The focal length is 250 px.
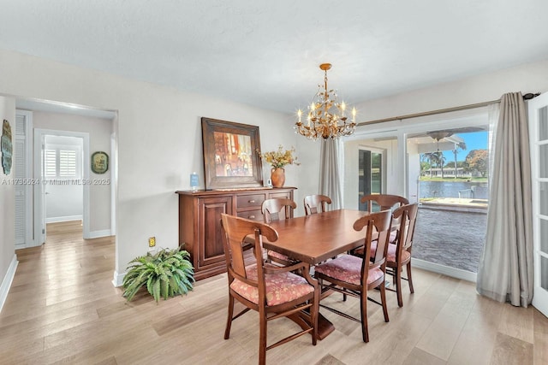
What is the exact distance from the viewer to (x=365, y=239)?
1.80m

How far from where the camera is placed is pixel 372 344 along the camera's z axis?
6.04 ft

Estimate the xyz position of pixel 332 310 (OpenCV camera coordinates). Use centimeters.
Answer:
(49, 108, 213)

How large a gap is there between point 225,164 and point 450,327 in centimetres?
301

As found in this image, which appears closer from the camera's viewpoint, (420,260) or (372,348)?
(372,348)

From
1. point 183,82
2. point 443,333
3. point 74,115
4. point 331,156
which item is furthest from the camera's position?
point 74,115

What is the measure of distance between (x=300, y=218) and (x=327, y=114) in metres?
1.07

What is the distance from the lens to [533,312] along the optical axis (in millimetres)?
2262

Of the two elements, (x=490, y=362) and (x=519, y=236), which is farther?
(x=519, y=236)

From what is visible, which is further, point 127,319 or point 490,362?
point 127,319

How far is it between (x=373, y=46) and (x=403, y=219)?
1487 mm

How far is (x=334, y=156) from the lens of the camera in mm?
4008

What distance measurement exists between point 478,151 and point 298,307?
2.79 m

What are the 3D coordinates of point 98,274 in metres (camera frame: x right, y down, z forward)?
(-2.16, 1.14, 3.12)

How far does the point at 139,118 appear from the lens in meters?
2.93

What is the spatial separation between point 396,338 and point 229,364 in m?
1.24

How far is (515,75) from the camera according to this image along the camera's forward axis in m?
2.54

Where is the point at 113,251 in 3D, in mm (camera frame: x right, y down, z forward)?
(-2590, 1119, 4082)

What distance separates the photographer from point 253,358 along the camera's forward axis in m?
1.72

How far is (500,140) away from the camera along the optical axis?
251cm

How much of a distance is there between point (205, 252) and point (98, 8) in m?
2.45

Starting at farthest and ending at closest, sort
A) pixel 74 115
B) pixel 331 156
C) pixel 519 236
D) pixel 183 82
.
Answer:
pixel 74 115 > pixel 331 156 > pixel 183 82 > pixel 519 236

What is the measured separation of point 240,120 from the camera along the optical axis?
385 centimetres
